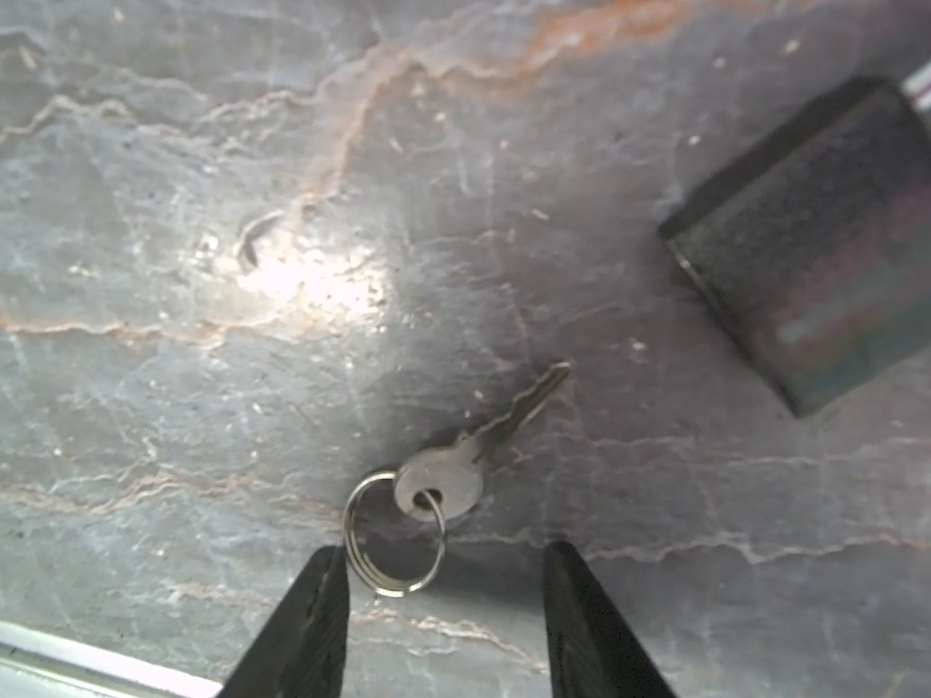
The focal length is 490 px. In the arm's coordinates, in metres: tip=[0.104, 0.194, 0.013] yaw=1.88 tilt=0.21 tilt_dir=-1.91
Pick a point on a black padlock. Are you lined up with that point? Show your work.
Black padlock: pixel (834, 252)
Spot straight below the gripper: (447, 557)
Offset right in the picture ≈ 0.050 m
Offset up in the picture ≈ 0.064 m
Picture right, in the arm's axes = (cos(yaw), sin(yaw)) = (cos(1.88), sin(1.88)) = (-0.304, 0.953)
Picture up, in the arm's axes = (-sin(yaw), cos(yaw)) = (-0.953, -0.304)
Move = offset right * picture right + offset up * picture up = 0.050 * (-0.304, 0.953) + 0.064 * (-0.953, -0.304) = (-0.076, 0.028) m
New position = tip + move = (0.104, 0.194) + (-0.076, 0.028) = (0.028, 0.222) m
Length of the move = sqrt((-0.076)^2 + 0.028^2) = 0.081 m
Lined up (within 0.02 m)? 0.081 >= 0.02, so no
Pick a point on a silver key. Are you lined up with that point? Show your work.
Silver key: pixel (441, 469)
Spot straight below the gripper: (447, 557)
Offset right in the picture ≈ -0.001 m
Offset up in the picture ≈ 0.021 m
Picture right, in the arm's axes = (cos(yaw), sin(yaw)) = (cos(1.88), sin(1.88)) = (-0.304, 0.953)
Picture up, in the arm's axes = (-sin(yaw), cos(yaw)) = (-0.953, -0.304)
Move = offset right * picture right + offset up * picture up = -0.001 * (-0.304, 0.953) + 0.021 * (-0.953, -0.304) = (-0.020, -0.007) m
New position = tip + move = (0.104, 0.194) + (-0.020, -0.007) = (0.084, 0.187) m
Length of the move = sqrt((-0.020)^2 + (-0.007)^2) = 0.021 m
Lined up (within 0.02 m)? 0.021 >= 0.02, so no
